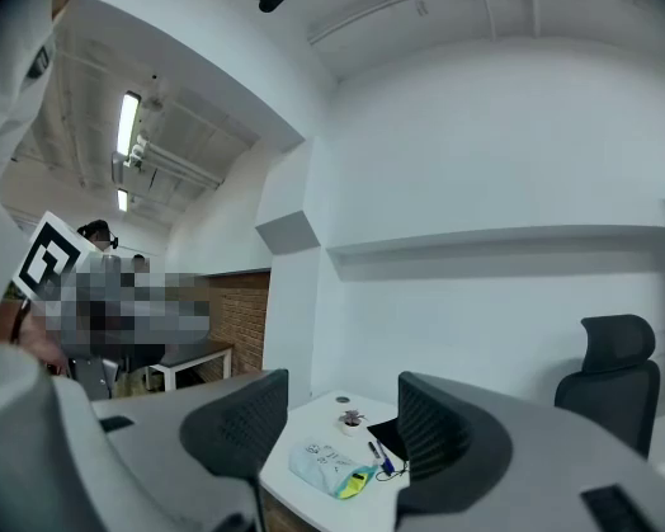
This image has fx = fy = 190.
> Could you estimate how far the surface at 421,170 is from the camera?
77.1 cm
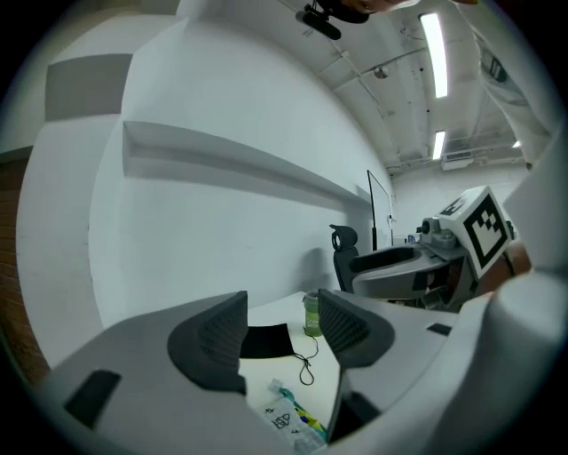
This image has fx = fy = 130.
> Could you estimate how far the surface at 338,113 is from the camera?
130.7 cm
